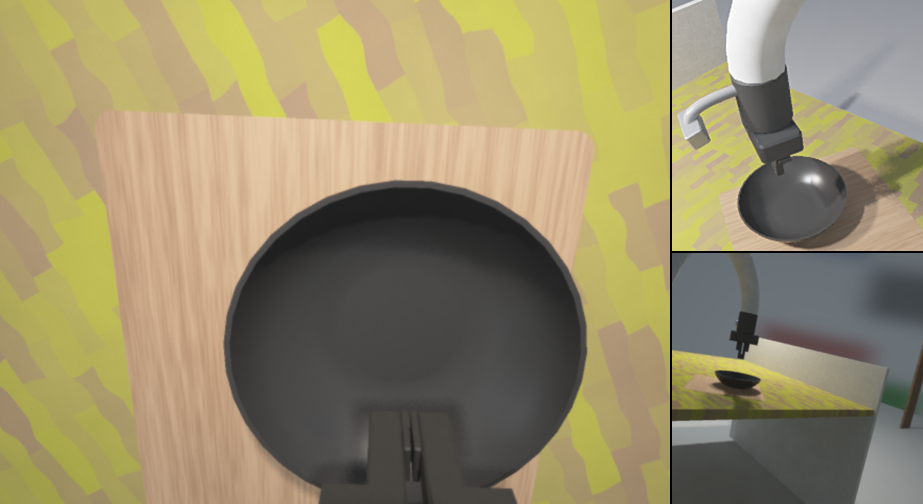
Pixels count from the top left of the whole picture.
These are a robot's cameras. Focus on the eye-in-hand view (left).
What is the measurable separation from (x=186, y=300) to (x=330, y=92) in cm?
14.4

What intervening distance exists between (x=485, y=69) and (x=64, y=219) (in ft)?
0.792

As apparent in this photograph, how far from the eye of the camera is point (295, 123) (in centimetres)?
21.3

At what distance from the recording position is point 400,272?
8.82 inches

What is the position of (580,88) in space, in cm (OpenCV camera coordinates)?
(12.4, -8.2, 19.3)

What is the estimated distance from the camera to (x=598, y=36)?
186 millimetres

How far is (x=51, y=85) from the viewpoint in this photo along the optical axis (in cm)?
22.3

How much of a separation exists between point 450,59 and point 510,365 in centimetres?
16.7

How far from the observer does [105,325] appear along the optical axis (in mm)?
258

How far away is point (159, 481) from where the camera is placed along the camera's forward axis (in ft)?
0.937

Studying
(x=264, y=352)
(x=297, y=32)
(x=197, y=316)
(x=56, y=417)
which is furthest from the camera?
(x=56, y=417)

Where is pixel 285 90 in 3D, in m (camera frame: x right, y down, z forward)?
(-0.025, -0.082, 0.210)

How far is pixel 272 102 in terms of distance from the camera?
212 millimetres

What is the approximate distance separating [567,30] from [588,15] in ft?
0.038

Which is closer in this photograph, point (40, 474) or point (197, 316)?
point (197, 316)

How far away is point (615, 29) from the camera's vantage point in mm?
184

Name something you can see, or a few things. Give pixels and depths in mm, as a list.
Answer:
- bowl (405, 331): 233 mm
